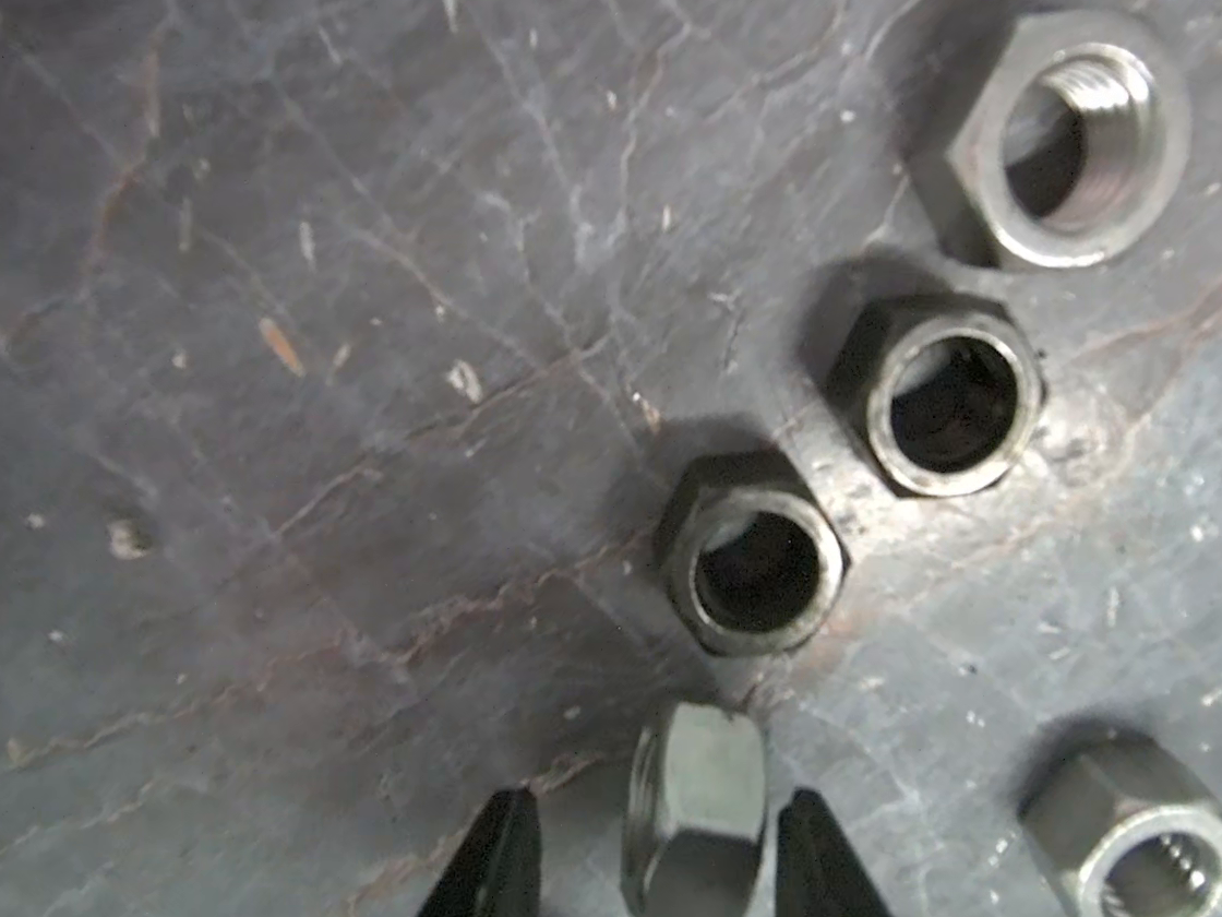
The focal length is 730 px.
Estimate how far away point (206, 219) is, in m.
0.08
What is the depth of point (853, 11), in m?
0.08
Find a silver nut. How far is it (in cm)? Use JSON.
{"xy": [750, 544], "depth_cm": 9.5}
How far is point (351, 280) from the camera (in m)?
0.09
